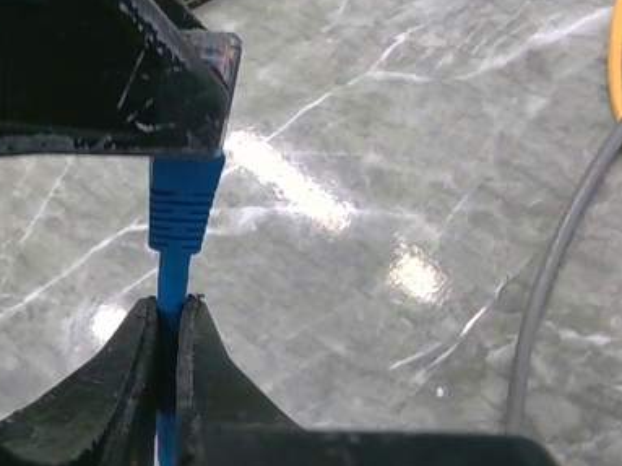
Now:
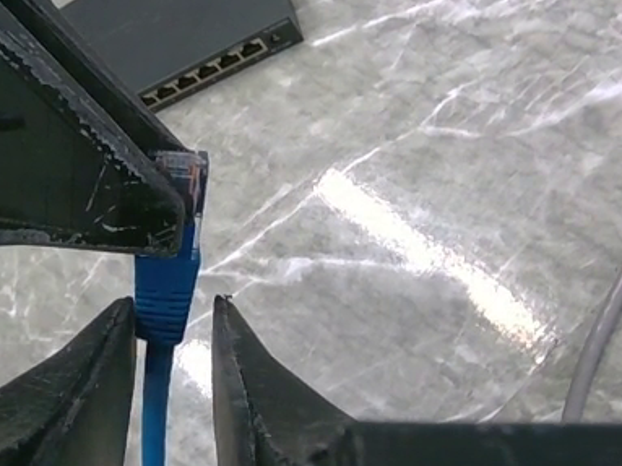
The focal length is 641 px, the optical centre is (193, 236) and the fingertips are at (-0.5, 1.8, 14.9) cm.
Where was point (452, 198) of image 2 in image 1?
[404, 143]
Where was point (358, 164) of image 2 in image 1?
[308, 110]
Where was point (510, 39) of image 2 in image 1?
out of view
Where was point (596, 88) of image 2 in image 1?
[538, 32]
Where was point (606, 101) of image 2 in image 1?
[548, 45]
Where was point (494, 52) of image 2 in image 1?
out of view
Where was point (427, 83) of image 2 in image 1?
[375, 27]
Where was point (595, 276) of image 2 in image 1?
[542, 214]
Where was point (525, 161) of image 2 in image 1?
[473, 104]
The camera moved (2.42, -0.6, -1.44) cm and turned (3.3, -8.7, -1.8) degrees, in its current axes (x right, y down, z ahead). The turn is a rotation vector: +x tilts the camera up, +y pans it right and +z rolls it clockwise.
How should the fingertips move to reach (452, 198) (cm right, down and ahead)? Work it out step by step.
In image 1: (404, 143)
Lens distortion: small
With the camera's turn undone = (404, 143) rotated by (-3.3, 8.7, 1.8) degrees = (519, 184)
Disparity in x = 519 - 452 = 67 px
Pixels from centre = 519 - 193 = 326 px
Depth = (focal length · move right - pixels from centre · move ahead) / disparity = (641 · 2.42 - 326 · (-1.44)) / 67 = (1551.22 - (-469.44)) / 67 = 2020.66 / 67 = 30.2 cm
Right of the camera = (x - centre x) · depth / focal length = (452 - 193) · 30.2 / 641 = 12.2 cm
Down from the camera = (y - centre y) · depth / focal length = (198 - 236) · 30.2 / 641 = -1.8 cm
From the fingertips = (right, down, depth) - fingertips = (12.2, -1.8, 30.2) - (-0.5, 1.8, 14.9) = (12.7, -3.6, 15.3) cm
Between the fingers? no
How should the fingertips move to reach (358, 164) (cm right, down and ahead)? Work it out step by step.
In image 1: (308, 110)
Lens distortion: small
With the camera's turn undone = (308, 110) rotated by (-3.3, 8.7, 1.8) degrees = (414, 149)
Disparity in x = 414 - 358 = 56 px
Pixels from centre = 414 - 193 = 221 px
Depth = (focal length · move right - pixels from centre · move ahead) / disparity = (641 · 2.42 - 221 · (-1.44)) / 56 = (1551.22 - (-318.24)) / 56 = 1869.46 / 56 = 33.4 cm
Right of the camera = (x - centre x) · depth / focal length = (358 - 193) · 33.4 / 641 = 8.6 cm
Down from the camera = (y - centre y) · depth / focal length = (164 - 236) · 33.4 / 641 = -3.8 cm
From the fingertips = (right, down, depth) - fingertips = (8.6, -3.8, 33.4) - (-0.5, 1.8, 14.9) = (9.1, -5.6, 18.5) cm
Between the fingers? no
